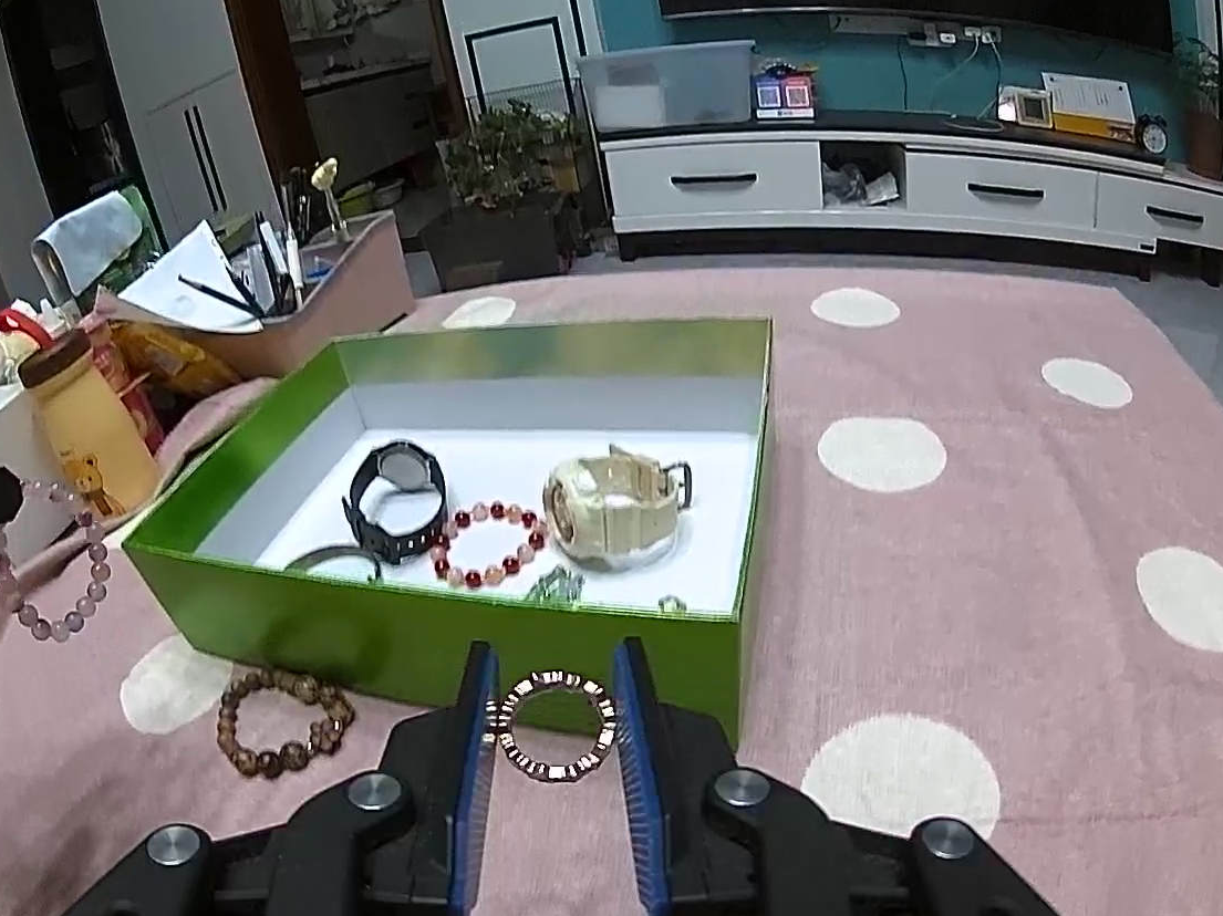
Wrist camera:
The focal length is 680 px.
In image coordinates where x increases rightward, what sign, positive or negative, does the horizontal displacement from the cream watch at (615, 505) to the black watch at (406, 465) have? Negative.
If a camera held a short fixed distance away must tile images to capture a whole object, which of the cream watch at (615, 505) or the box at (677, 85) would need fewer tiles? The cream watch.
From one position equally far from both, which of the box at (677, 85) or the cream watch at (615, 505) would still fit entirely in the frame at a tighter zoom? The cream watch.
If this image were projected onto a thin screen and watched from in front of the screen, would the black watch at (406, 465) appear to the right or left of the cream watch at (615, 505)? Left.
